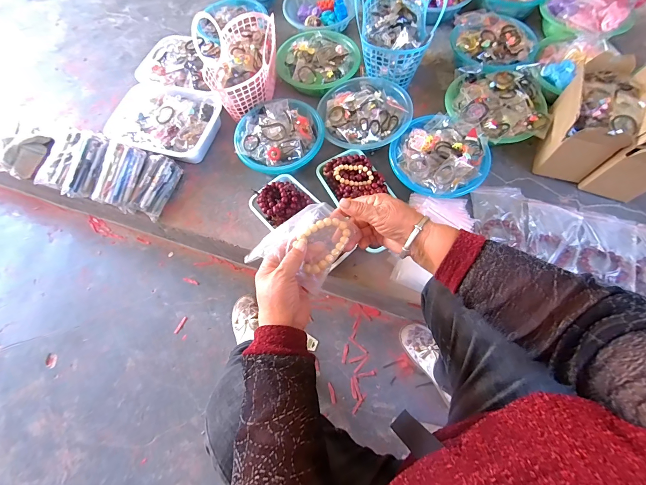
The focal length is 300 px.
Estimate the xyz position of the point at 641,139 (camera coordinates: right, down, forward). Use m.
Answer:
(0.631, -0.205, 0.596)

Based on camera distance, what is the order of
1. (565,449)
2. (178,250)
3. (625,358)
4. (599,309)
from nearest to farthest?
(565,449) → (625,358) → (599,309) → (178,250)

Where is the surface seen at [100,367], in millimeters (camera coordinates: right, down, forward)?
(-613, 344, 826)

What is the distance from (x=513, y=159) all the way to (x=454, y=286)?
1.959 ft

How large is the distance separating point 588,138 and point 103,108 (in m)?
1.308

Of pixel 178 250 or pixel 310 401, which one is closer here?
pixel 310 401

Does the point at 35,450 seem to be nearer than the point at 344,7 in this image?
Yes

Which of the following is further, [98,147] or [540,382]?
[98,147]

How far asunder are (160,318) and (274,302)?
2.228ft

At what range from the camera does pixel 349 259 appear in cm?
69.6

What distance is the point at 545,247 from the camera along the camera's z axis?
66.0 centimetres

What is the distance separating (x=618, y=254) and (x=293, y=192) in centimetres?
72.8

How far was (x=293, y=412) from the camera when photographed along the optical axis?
0.995 ft

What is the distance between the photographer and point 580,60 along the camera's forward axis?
748 millimetres

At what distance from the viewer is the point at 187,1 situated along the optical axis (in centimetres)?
112.6

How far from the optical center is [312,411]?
0.320 meters

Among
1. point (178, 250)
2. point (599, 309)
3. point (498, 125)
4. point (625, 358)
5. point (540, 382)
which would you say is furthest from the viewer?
point (178, 250)

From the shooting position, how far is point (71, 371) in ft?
2.705

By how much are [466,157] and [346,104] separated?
0.328 m

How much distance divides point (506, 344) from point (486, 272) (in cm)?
11.8

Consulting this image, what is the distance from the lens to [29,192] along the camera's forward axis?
1016 mm

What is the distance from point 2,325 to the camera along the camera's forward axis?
2.872 feet

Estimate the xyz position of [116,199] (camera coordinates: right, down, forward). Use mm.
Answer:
(-503, -104, 733)
